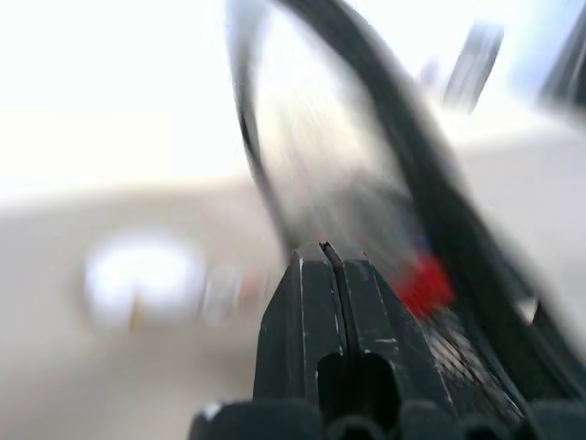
Q1. Length of the straight line joining the spot at column 168, row 308 and the spot at column 477, row 103 in centimetres?
A1. about 52.9 centimetres

Q2. distance camera the spot at column 168, row 293
Give it in centimetres.
A2. about 20.6 centimetres

Q3. Estimate depth: the spot at column 299, row 338. Give it in centimetres.
A3. about 6.2 centimetres

Q4. the spot at column 477, row 103 or the spot at column 168, row 308 nearer to camera
A4. the spot at column 168, row 308

Q5. At what distance from the camera does the spot at column 402, row 320 appear in centimetres?
A5. about 6.5 centimetres

Q6. Report the depth value at the spot at column 312, row 271. Give it in centimetres.
A6. about 7.5 centimetres

Q7. distance the spot at column 354, row 293 and the spot at column 299, row 338
Give it in centimetres.
A7. about 1.4 centimetres

Q8. From the camera, how far is the spot at column 354, row 293 in centimetres?
A8. about 6.9 centimetres

